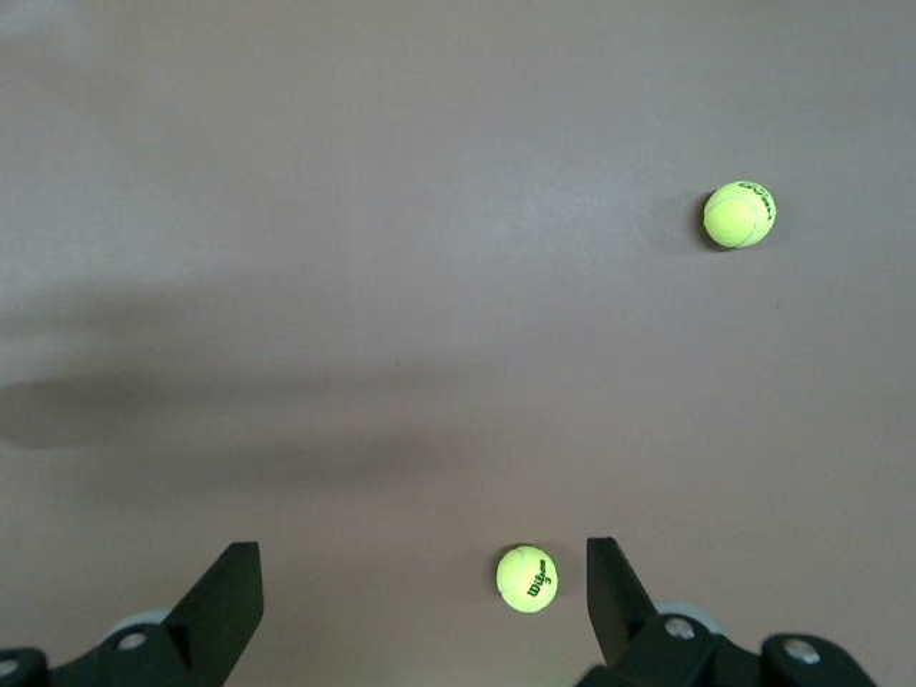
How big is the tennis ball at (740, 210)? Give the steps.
True span ≈ 6.5 cm
Edges: (740, 181), (740, 246)
Apparent span = 246 - 181 = 65 px
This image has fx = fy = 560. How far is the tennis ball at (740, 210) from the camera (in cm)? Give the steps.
Distance from the camera = focal length * true span / apparent span = 560 * 6.5 / 65 = 56.0 cm
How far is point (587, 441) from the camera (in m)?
0.636
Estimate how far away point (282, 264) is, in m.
0.619
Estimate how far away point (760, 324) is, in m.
0.615
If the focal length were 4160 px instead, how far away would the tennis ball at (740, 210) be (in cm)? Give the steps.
Distance from the camera = focal length * true span / apparent span = 4160 * 6.5 / 65 = 416.0 cm
